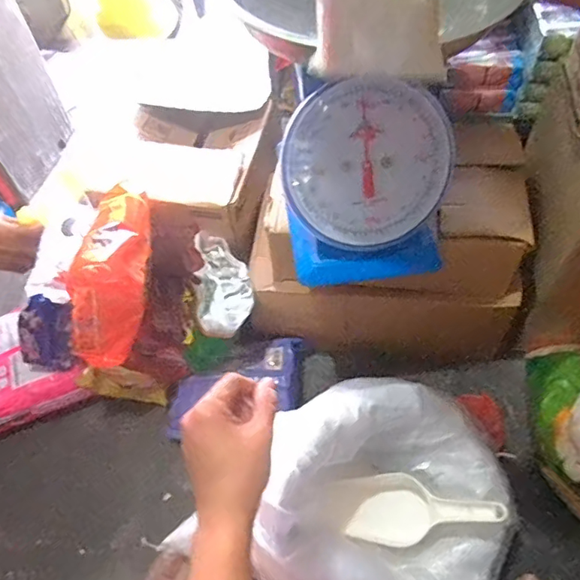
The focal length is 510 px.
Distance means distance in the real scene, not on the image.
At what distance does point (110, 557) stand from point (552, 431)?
2.202ft

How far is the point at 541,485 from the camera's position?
29.59 inches

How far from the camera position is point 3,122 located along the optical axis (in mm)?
1094

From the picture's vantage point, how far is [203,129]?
3.276ft

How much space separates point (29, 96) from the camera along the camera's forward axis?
3.902 feet

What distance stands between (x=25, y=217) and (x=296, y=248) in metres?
0.48

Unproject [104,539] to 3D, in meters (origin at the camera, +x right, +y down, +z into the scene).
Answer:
(-0.284, 0.384, 0.788)

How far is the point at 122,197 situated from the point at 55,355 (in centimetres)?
28.6

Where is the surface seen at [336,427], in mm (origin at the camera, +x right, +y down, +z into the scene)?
(57, 166, 621)

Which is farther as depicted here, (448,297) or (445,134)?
(448,297)

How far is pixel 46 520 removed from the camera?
32.25 inches

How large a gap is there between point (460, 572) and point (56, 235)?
74.0 centimetres

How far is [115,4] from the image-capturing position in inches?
82.91

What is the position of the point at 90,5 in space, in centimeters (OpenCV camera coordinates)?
(-81.2, -115.7, 208.8)

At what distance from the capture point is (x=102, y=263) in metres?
0.66

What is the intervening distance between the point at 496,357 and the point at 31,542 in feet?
2.68

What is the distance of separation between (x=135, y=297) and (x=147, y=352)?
149 mm

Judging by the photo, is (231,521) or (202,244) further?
(202,244)

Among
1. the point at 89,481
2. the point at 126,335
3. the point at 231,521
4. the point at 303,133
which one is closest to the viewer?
the point at 231,521

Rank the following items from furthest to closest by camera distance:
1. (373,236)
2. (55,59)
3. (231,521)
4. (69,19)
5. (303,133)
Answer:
1. (69,19)
2. (55,59)
3. (373,236)
4. (303,133)
5. (231,521)

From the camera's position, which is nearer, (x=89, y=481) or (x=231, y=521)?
(x=231, y=521)

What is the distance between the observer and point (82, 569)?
76.5 cm

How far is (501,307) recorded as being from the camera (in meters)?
0.81
